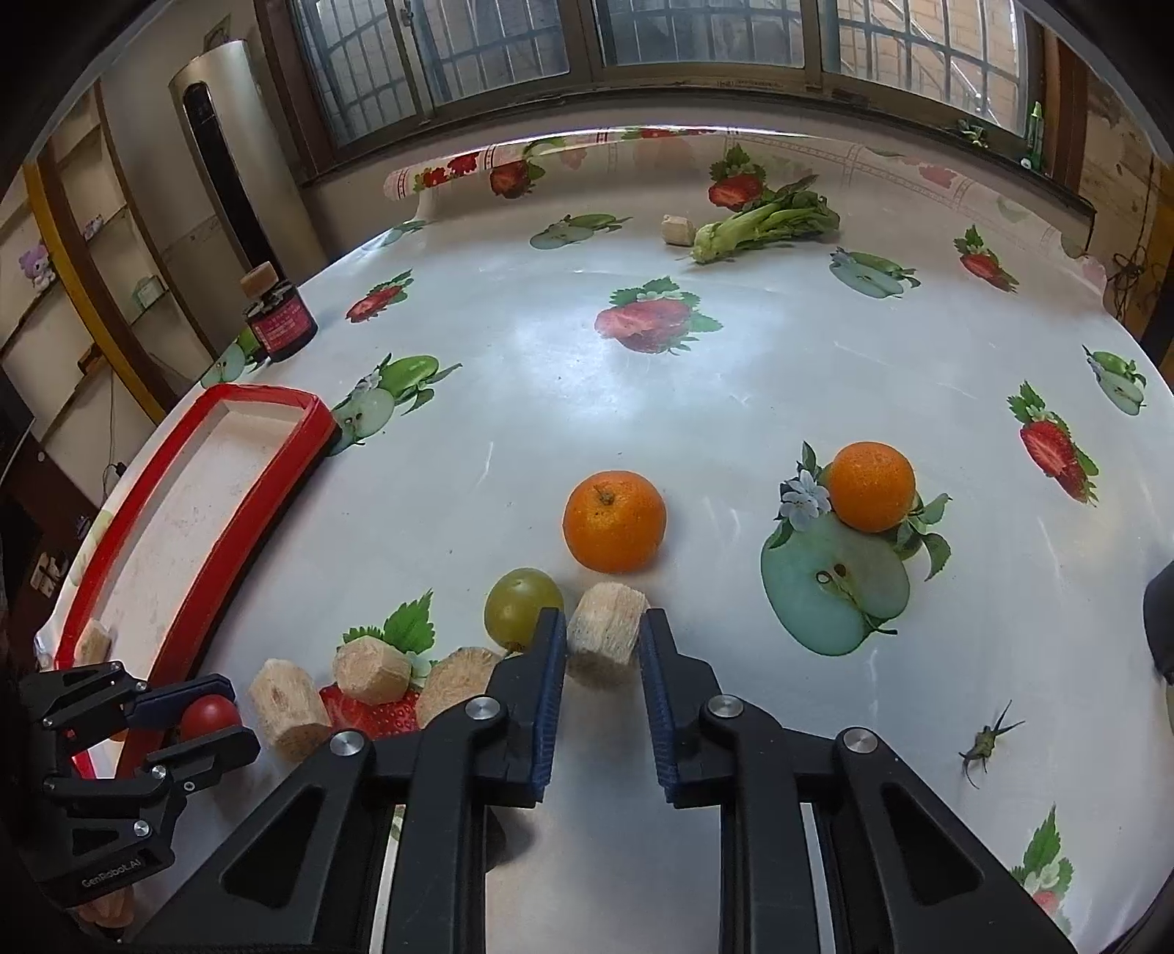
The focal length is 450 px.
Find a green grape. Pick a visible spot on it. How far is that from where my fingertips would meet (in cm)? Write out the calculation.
Where the fingertips would meet: at (602, 629), depth: about 12.9 cm
Green grape: at (515, 601), depth: about 13.7 cm
Ahead = object depth - fingertip depth = 13.7 - 12.9 = 0.8 cm
Right of the fingertips: about -2.7 cm
Down from the fingertips: about -0.7 cm
Straight-line distance = sqrt(ahead^2 + right^2 + down^2) = sqrt(0.8^2 + (-2.7)^2 + (-0.7)^2) = 2.9 cm
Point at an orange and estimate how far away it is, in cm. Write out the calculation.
Pixel: (613, 518)
Edges: (563, 521), (665, 521)
Apparent span = 665 - 563 = 102 px
Real span: about 3.4 cm
Distance = focal length * real span / apparent span = 450 * 3.4 / 102 = 15.0 cm
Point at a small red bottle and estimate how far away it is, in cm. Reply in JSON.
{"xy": [279, 316], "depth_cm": 30.4}
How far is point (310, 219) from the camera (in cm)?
148.6
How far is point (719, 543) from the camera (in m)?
0.164
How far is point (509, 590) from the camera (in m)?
0.139
